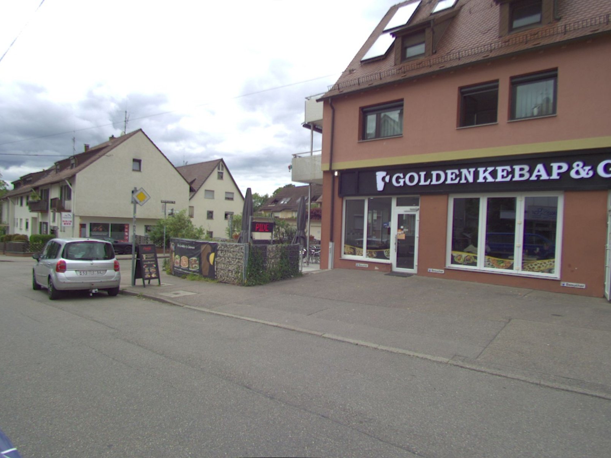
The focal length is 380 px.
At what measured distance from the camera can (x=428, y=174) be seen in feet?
41.8

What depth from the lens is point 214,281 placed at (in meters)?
12.3

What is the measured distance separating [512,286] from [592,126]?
448cm

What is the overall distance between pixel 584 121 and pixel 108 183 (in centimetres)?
3163

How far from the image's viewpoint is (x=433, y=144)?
12608 mm

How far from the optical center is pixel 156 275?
11399 mm

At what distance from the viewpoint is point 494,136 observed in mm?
11488

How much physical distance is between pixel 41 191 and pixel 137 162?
45.7 feet

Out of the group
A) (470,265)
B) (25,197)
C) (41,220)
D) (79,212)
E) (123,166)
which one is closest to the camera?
(470,265)

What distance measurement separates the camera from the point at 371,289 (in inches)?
421

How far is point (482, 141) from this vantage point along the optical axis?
11.7 meters

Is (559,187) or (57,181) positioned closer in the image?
(559,187)

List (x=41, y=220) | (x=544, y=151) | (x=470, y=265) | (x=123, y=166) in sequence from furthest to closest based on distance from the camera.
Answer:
(x=41, y=220), (x=123, y=166), (x=470, y=265), (x=544, y=151)

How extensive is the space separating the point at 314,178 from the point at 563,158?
861 centimetres

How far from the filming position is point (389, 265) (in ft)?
44.6

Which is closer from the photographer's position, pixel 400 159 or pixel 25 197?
pixel 400 159

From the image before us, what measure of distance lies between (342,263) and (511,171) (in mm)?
6383

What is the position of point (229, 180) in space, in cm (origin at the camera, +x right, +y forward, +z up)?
(-1073, 5267, 659)

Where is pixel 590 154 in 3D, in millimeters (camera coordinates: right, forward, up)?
(7259, 10268, 1871)

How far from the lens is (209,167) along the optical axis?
52.5m

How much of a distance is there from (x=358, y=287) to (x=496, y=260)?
420cm

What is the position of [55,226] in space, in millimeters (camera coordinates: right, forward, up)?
(-22930, 33482, 258)
